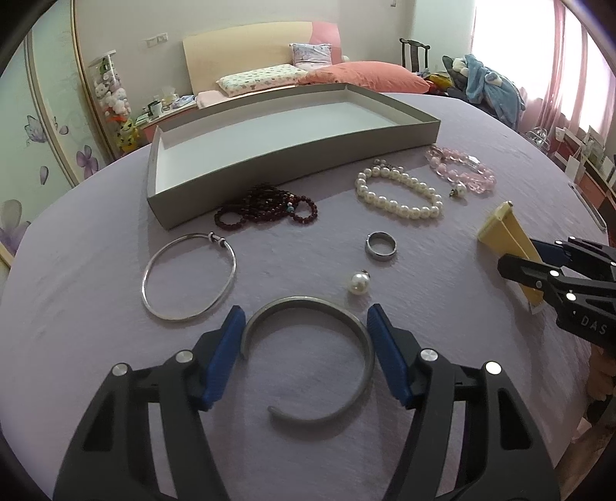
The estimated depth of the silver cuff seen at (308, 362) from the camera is 4.4 inches.
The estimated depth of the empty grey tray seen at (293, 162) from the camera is 7.2 inches.
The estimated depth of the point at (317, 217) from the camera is 6.8 inches.
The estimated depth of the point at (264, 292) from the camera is 5.4 inches.
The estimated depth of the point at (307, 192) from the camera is 7.6 inches.
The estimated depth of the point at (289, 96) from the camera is 12.7 inches.
